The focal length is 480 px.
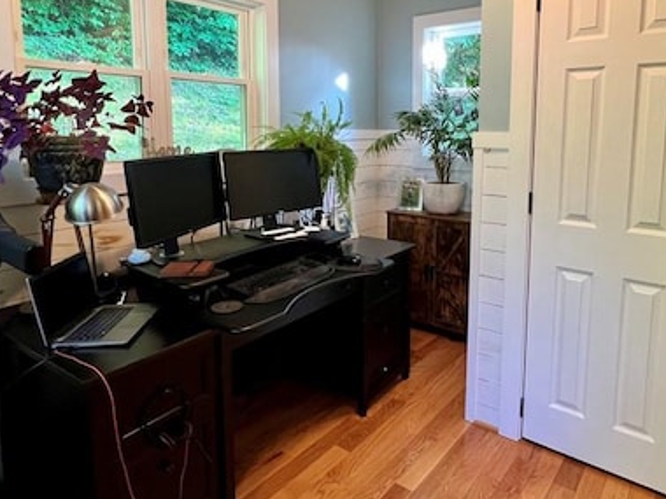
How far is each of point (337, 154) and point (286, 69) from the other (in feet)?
2.14

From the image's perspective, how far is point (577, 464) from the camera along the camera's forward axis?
80.3 inches

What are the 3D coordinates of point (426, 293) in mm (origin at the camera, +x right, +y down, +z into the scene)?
(628, 267, 3165)

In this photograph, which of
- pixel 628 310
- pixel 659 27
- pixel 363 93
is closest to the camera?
pixel 659 27

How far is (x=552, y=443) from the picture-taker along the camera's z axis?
209 cm

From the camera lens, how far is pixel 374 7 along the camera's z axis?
3.28 m

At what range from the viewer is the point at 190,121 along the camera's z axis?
250cm

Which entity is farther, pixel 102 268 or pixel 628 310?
pixel 102 268

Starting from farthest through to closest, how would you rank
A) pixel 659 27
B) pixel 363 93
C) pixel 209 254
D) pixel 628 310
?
pixel 363 93 → pixel 209 254 → pixel 628 310 → pixel 659 27

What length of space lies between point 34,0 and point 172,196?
0.96m

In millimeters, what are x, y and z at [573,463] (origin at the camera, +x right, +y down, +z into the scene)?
(1011, 872, 2050)

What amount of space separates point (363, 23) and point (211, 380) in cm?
261

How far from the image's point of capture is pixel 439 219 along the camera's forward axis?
297 centimetres

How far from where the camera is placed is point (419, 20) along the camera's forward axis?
312cm

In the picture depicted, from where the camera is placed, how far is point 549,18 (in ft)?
5.48

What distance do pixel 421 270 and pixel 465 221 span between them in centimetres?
47

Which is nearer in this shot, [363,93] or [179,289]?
[179,289]

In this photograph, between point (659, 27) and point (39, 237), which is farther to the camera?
point (39, 237)

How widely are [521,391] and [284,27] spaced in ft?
7.52

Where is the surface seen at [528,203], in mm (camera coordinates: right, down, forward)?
(810, -193, 1901)

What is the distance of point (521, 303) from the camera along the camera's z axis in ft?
6.63

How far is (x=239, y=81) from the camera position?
2654mm

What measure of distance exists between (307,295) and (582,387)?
46.1 inches
